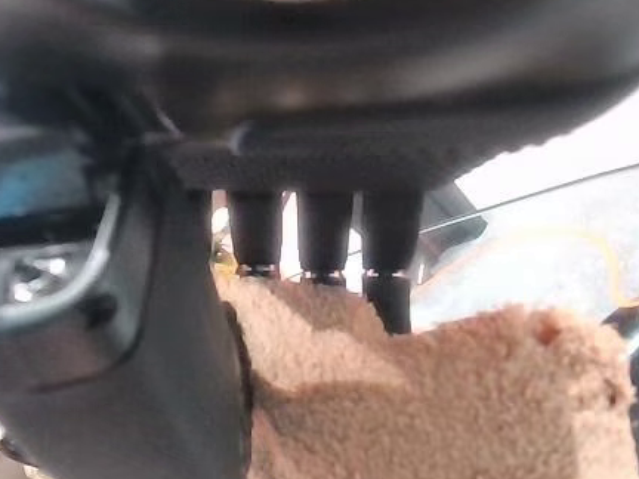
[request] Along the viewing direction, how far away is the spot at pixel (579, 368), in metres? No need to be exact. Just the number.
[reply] 0.09
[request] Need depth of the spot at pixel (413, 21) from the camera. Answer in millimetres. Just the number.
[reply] 53
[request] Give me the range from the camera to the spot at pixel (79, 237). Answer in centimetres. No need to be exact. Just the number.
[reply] 6
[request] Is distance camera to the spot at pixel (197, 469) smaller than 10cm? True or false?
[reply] True
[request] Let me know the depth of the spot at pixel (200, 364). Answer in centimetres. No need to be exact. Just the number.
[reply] 7
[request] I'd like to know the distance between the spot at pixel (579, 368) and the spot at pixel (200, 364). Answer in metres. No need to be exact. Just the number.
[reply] 0.07
